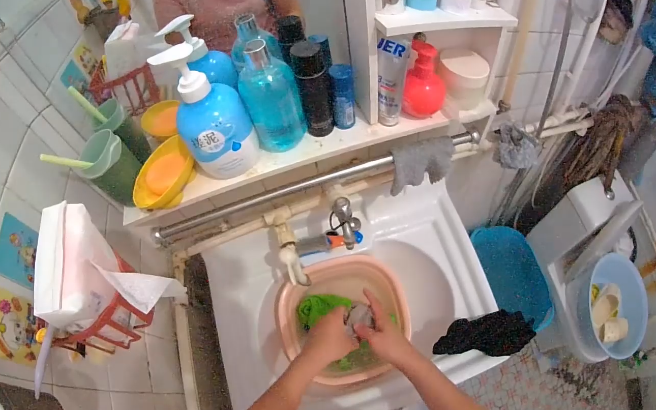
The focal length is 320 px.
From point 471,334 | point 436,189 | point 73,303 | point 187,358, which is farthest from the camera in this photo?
point 436,189

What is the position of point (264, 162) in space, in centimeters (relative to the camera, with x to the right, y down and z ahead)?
(-8.7, -6.0, 42.5)

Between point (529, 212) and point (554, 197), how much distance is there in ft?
0.420

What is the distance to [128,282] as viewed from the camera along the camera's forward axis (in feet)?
0.780

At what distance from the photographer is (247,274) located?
2.199ft

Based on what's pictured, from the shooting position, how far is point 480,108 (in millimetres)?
435

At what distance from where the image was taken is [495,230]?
110.3 cm

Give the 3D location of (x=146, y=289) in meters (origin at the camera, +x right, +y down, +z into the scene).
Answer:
(-0.165, 0.075, 0.245)

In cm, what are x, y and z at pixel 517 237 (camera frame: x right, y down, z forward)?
(77.0, 11.4, 109.5)

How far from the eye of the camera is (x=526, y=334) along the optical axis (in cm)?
51.4

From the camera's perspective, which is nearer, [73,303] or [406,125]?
[73,303]

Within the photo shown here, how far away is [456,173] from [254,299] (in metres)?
0.605

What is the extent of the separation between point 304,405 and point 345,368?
12.9 cm

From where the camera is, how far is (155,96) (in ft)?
1.772

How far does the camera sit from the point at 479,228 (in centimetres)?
110.7

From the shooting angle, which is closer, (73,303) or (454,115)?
(73,303)

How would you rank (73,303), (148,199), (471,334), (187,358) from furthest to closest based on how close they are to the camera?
(471,334) → (187,358) → (148,199) → (73,303)

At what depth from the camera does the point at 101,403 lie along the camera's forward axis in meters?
0.265

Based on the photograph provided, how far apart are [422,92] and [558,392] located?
1.625 m

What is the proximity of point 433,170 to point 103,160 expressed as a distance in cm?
51.8

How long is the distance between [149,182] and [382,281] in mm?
509

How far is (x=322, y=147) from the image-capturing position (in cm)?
42.7

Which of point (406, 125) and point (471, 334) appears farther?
point (471, 334)
